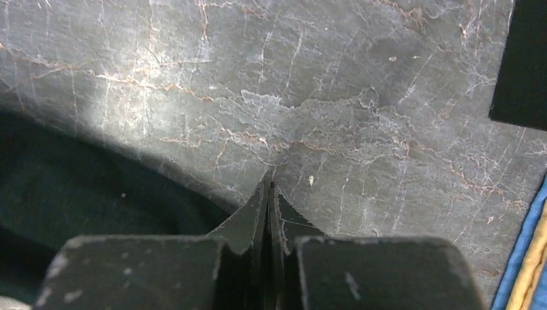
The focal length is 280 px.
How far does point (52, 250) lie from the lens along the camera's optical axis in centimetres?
14.2

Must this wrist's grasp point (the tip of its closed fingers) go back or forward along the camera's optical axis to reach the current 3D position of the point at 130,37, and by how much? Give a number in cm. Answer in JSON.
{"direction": "back", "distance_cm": 2.3}

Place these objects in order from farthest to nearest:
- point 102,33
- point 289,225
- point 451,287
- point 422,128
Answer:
point 422,128
point 102,33
point 289,225
point 451,287

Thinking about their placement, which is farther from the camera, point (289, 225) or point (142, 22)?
point (142, 22)

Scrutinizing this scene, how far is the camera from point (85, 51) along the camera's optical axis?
0.417 ft

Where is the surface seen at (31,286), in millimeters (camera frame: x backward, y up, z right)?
(-144, -68, -125)

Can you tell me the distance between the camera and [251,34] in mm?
131

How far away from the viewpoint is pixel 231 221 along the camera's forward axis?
91 millimetres

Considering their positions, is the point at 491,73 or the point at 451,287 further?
the point at 491,73

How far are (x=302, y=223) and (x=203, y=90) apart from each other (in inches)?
3.28

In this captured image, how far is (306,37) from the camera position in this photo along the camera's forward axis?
133mm

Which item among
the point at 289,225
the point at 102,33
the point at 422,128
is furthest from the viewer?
the point at 422,128

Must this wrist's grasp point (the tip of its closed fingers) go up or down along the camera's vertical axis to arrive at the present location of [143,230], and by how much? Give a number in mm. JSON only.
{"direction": "down", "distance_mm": 22}

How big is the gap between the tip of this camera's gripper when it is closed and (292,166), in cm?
1.7

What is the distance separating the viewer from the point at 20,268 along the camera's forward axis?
14.2 cm

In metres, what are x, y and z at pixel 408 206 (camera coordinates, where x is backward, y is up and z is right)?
(-0.165, -0.030, 0.081)

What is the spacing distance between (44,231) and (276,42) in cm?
15.0

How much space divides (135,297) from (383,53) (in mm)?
145

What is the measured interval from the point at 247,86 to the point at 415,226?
0.130 meters

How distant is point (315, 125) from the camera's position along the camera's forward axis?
5.75 inches

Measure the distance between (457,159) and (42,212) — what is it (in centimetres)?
22.4

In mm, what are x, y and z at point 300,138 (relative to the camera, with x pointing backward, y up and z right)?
(-147, 9, 15)

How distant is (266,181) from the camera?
144 mm

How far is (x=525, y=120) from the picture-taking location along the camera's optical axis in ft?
0.432

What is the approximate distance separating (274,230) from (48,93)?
0.128 meters

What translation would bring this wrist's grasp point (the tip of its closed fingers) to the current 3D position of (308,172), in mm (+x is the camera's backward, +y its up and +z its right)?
(-4, 8, 22)

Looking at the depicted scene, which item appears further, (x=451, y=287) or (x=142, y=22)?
(x=142, y=22)
